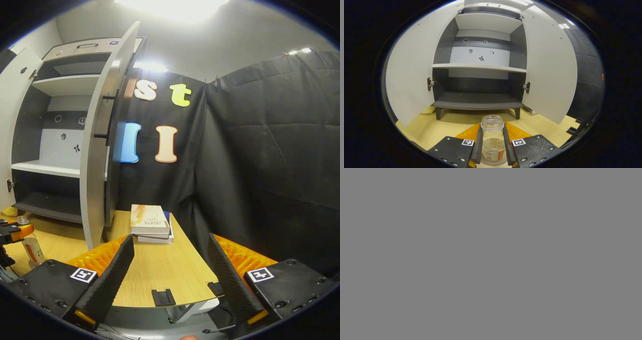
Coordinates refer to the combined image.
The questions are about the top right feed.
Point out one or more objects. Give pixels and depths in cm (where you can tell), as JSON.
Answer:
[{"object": "grey coaster", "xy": [493, 163]}, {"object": "grey cabinet", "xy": [479, 102], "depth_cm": 38.2}]

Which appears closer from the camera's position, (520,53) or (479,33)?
(520,53)

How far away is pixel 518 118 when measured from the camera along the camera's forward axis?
0.419 meters

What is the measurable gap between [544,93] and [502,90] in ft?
1.305

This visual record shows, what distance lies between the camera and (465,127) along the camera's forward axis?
313 mm

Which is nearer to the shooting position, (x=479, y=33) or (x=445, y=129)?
(x=445, y=129)

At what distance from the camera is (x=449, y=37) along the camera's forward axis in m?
0.353

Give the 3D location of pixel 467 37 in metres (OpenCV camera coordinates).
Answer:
(-0.222, -0.470, 0.490)

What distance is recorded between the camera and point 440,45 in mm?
272

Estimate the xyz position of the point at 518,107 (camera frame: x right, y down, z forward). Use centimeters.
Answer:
(14.0, 14.0, 37.0)

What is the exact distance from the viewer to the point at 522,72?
39.6 cm

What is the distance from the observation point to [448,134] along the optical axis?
9.00 inches

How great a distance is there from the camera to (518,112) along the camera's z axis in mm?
414

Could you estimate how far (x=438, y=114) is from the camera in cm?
30.2

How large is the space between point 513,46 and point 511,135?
2.113 feet

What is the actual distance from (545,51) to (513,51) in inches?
13.73

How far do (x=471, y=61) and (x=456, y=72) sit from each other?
0.523 feet

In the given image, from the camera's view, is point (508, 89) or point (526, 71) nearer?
point (526, 71)
